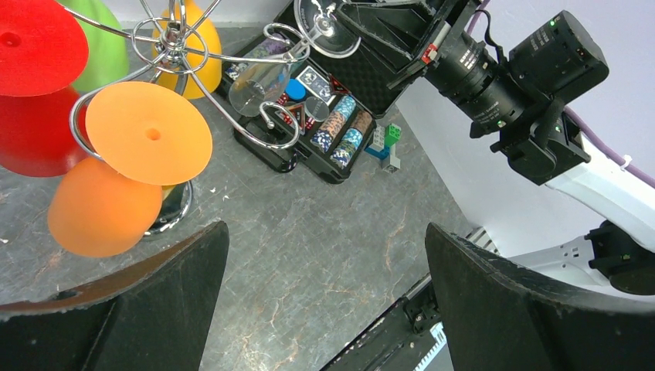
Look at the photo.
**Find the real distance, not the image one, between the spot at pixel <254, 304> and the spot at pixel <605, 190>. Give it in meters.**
0.498 m

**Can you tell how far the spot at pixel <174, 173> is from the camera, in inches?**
8.4 in

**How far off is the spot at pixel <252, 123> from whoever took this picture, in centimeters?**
64.9 cm

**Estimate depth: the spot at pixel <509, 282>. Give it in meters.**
0.081 m

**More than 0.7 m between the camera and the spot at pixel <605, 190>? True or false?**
False

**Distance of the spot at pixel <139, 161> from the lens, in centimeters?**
20.1 cm

